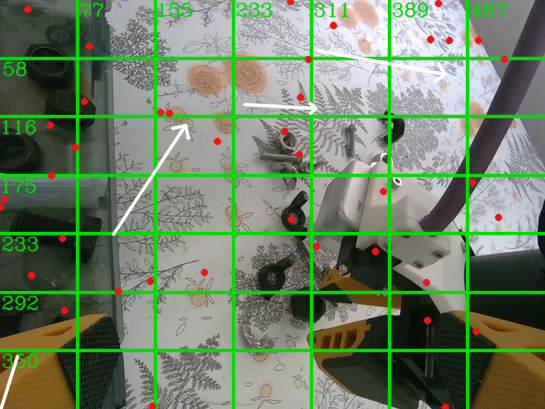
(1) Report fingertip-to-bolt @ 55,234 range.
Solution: 145 mm away.
